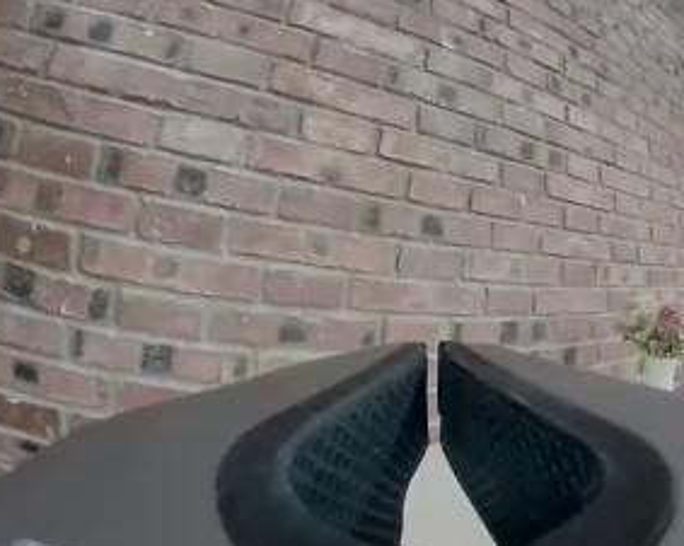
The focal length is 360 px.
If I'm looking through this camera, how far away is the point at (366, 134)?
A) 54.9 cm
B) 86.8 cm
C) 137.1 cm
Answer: A
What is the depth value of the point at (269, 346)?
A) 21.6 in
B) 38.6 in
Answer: A
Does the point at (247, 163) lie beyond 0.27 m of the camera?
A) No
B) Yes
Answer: B
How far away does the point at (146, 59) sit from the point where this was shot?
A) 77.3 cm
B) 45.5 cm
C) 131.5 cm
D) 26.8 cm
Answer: B
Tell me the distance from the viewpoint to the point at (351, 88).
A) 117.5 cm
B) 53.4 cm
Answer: B
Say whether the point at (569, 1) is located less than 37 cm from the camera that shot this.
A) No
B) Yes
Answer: A
